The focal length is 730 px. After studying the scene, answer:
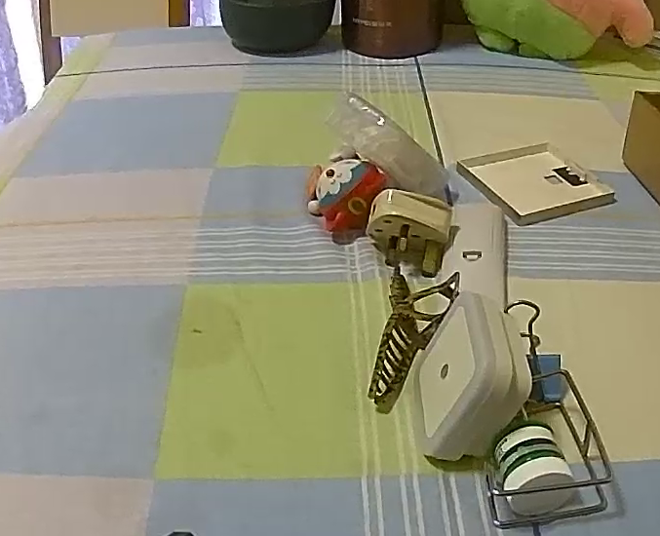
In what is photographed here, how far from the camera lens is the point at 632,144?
53.2cm

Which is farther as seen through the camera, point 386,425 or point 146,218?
point 146,218

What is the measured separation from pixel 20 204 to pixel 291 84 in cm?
28.1

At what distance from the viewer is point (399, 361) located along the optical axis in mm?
375

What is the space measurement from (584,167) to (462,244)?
0.570ft

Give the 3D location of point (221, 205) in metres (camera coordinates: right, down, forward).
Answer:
(-0.076, -0.045, 0.508)

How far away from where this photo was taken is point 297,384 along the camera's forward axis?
0.369 m

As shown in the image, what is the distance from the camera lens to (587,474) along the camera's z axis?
31.3 cm

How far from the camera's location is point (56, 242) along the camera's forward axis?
477mm

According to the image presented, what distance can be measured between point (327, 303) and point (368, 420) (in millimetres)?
92

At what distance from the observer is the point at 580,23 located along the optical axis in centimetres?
68.8

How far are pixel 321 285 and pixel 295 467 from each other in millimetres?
135

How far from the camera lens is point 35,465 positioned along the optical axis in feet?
1.074

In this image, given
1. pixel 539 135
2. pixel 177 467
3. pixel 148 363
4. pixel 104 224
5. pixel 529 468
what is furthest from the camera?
pixel 539 135

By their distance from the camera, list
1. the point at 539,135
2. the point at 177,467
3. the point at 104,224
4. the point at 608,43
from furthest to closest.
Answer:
the point at 608,43 → the point at 539,135 → the point at 104,224 → the point at 177,467

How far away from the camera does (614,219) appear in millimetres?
488

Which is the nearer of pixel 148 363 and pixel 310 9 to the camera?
pixel 148 363

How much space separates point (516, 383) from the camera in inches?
11.79

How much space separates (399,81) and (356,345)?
37.1cm

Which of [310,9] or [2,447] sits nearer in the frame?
[2,447]

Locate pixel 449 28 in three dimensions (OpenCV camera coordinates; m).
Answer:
(0.131, -0.280, 0.806)

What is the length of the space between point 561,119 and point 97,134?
1.332ft

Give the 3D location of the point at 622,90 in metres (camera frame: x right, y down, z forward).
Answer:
(0.287, -0.187, 0.678)
